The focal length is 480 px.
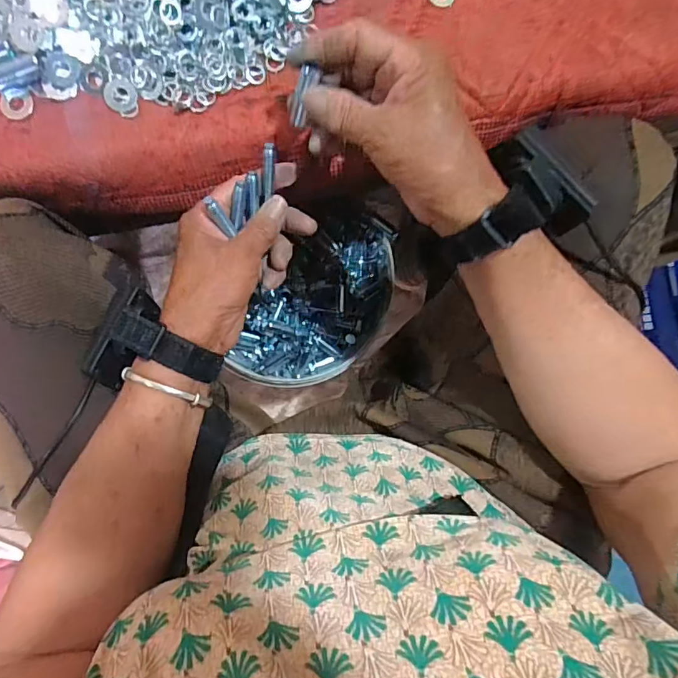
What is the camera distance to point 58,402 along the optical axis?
0.31 meters

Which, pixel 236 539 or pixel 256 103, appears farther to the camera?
pixel 256 103

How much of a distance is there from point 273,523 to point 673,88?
46.5 cm

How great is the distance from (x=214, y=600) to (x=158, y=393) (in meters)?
0.13

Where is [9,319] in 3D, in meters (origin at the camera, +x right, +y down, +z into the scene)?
(-0.206, -0.012, 0.287)

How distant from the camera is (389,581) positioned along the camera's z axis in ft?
0.81

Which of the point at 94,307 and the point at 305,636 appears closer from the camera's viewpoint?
the point at 305,636

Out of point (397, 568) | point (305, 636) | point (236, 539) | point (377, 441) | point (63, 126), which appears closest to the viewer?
point (305, 636)

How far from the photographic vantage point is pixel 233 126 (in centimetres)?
35.0

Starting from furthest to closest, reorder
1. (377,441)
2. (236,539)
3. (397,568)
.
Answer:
(377,441) → (236,539) → (397,568)

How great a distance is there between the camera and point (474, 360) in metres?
0.42

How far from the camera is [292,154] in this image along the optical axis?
36.4cm

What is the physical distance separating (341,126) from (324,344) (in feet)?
1.08

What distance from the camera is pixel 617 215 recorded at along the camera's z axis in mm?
354

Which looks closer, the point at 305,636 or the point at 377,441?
the point at 305,636

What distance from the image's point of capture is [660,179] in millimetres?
365

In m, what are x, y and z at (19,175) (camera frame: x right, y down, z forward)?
(-0.222, -0.112, 0.326)

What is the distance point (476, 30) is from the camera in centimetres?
38.3

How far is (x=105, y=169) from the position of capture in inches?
13.31

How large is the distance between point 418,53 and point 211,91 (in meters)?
0.15

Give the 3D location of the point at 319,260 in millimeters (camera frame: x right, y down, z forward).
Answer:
(-24, -89, 564)

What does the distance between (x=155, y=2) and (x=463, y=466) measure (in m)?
0.40
